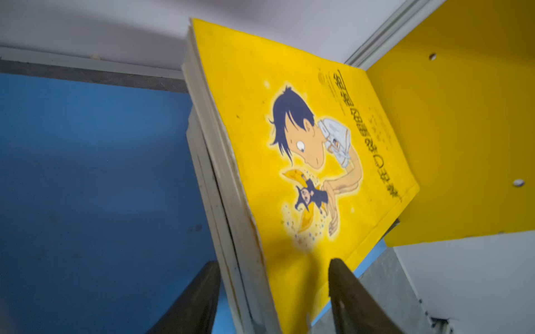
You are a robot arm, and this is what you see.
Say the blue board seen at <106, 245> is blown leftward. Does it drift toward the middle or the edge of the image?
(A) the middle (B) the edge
B

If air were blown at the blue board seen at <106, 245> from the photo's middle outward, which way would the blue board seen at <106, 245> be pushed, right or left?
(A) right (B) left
B

